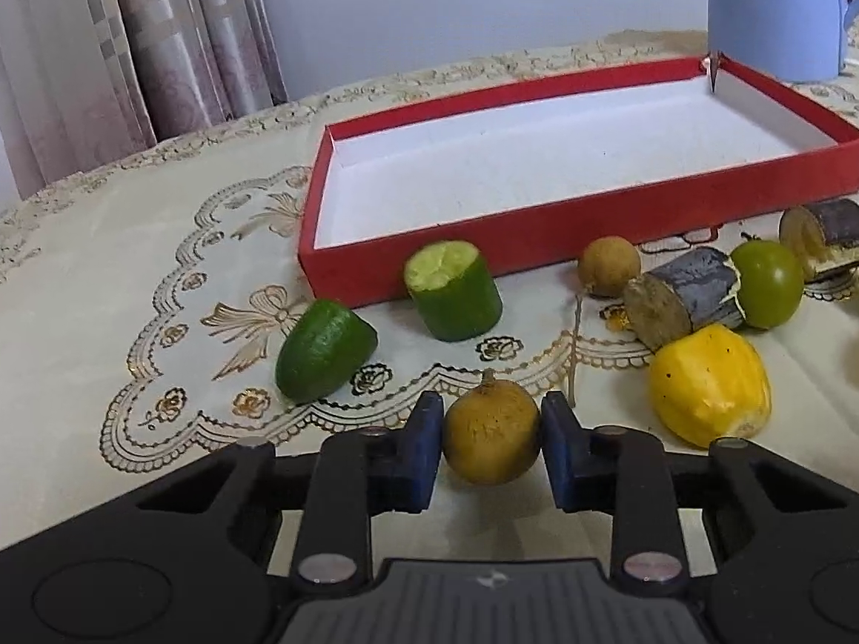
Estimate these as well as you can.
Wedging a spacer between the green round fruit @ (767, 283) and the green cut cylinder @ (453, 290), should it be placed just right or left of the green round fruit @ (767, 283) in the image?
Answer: left
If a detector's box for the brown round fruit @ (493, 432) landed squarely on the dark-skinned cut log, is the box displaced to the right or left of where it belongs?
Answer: right
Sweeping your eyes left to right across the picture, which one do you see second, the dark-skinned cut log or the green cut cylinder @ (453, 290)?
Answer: the dark-skinned cut log
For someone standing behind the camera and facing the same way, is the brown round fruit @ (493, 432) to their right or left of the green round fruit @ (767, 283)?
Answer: left
